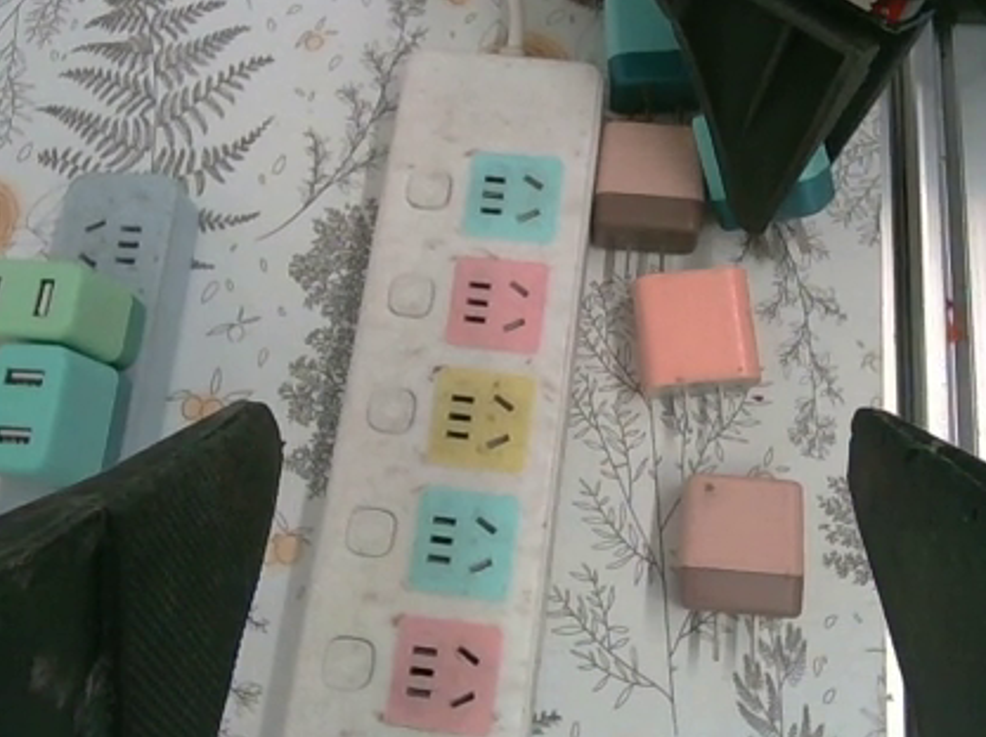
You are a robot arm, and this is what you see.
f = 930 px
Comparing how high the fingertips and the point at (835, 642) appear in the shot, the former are higher.
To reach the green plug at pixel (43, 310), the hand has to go left.
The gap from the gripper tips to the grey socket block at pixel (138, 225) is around 10.1 in.
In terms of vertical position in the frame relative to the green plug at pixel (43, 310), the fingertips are further down.
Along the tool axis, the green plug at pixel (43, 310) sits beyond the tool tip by 4.1 in.
